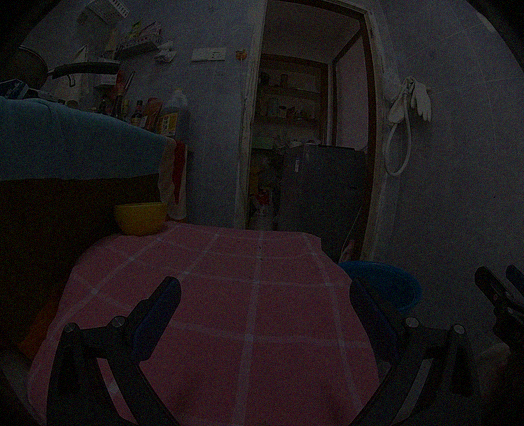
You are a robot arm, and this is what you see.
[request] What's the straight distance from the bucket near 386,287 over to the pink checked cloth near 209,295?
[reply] Approx. 520 millimetres
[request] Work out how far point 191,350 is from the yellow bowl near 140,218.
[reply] Approx. 308 millimetres
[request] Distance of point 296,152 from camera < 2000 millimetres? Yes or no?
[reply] Yes
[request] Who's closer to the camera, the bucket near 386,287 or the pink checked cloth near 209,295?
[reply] The pink checked cloth
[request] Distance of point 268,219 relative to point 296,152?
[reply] Approx. 726 millimetres
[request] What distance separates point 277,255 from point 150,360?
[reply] Approx. 292 millimetres
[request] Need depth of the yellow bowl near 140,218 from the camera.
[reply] Approx. 362 millimetres
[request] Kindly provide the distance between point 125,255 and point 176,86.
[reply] Approx. 844 millimetres
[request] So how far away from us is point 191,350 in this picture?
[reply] Approx. 152 millimetres
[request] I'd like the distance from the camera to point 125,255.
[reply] Approx. 279 millimetres
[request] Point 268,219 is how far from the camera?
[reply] Approx. 1851 millimetres
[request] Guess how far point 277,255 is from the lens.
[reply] Approx. 383 millimetres
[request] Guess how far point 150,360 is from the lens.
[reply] Approx. 127 millimetres
